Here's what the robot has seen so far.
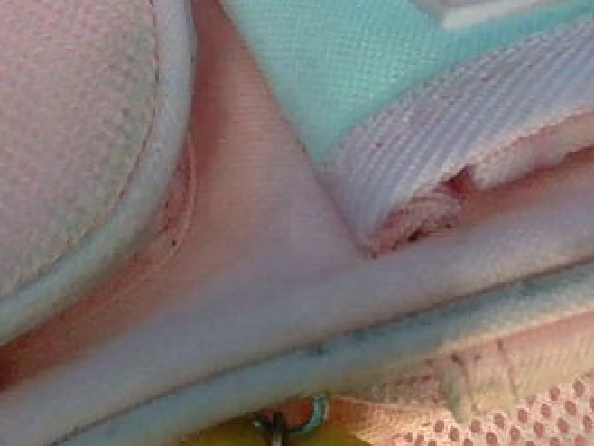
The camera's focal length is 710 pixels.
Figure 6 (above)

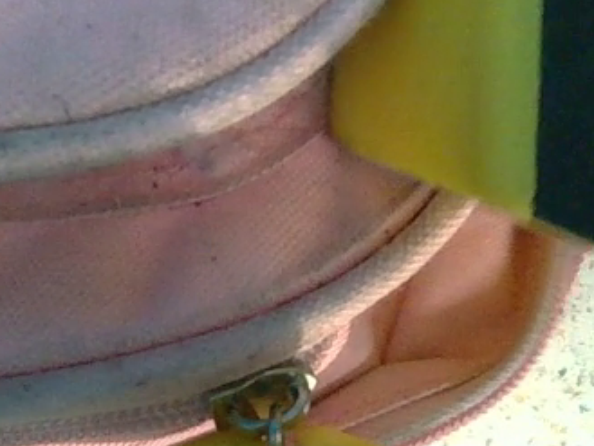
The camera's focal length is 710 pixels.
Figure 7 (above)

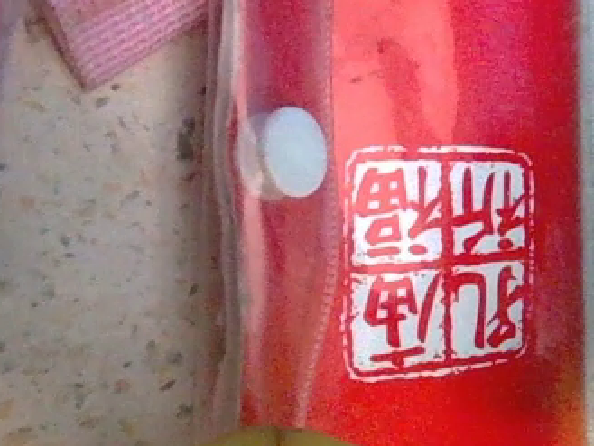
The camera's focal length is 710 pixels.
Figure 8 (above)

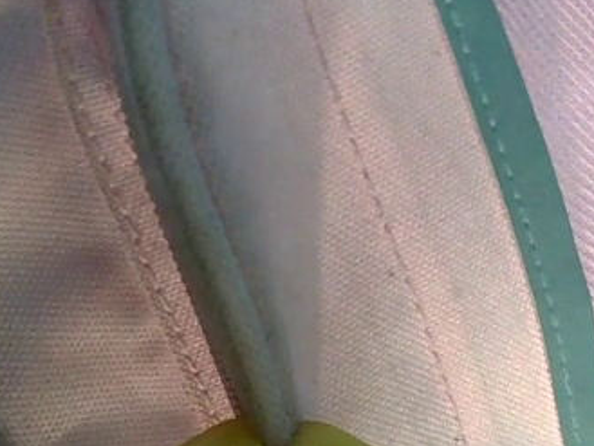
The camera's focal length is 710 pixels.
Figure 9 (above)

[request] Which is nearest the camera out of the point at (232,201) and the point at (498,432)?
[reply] point at (232,201)
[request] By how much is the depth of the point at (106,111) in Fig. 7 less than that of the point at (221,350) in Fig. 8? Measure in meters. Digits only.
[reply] 0.031
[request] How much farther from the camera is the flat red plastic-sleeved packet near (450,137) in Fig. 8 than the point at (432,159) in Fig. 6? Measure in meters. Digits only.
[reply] 0.029
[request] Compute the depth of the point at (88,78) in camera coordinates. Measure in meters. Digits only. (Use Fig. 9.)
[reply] 0.091
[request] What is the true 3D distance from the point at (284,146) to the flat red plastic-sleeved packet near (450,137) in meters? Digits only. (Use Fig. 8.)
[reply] 0.032
